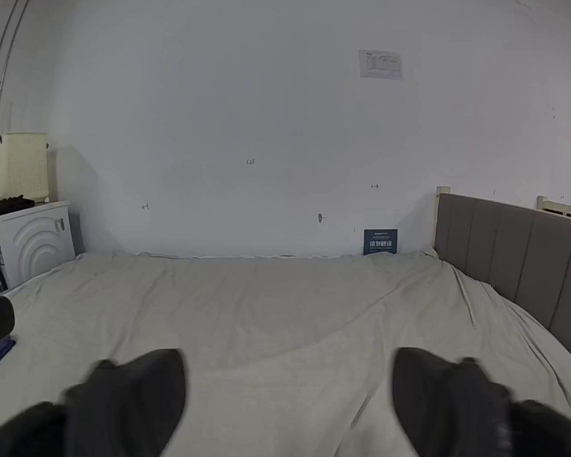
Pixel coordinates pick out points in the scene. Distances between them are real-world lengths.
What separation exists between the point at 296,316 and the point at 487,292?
0.585 meters

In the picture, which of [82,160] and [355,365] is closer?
[355,365]

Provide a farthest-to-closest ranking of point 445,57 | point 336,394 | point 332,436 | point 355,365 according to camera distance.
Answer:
point 445,57 > point 355,365 > point 336,394 > point 332,436

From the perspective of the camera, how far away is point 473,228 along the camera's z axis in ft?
2.507

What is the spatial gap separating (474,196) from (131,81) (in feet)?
6.839

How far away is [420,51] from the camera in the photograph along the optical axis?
1016 millimetres

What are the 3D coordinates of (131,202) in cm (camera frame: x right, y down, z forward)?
(-91.1, -15.8, 133.2)

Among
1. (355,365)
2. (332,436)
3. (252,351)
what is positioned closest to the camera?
(332,436)

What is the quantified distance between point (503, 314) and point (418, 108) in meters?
1.039

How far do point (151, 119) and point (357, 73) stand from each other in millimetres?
1129

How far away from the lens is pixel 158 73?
1169 mm

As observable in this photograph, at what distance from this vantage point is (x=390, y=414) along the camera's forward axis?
12.61 inches

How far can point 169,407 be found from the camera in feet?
0.245

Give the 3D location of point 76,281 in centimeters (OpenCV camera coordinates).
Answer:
(-90.4, 21.9, 84.0)

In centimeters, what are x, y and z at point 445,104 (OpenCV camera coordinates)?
(83.5, -66.1, 106.3)

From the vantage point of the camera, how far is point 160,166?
4.180ft

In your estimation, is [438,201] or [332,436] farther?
[438,201]

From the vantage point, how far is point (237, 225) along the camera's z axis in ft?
4.236

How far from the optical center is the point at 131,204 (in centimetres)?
133.5

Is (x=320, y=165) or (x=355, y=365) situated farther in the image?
(x=320, y=165)

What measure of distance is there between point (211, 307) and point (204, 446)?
0.455m

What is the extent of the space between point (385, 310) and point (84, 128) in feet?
6.449

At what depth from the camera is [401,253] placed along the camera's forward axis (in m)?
1.167
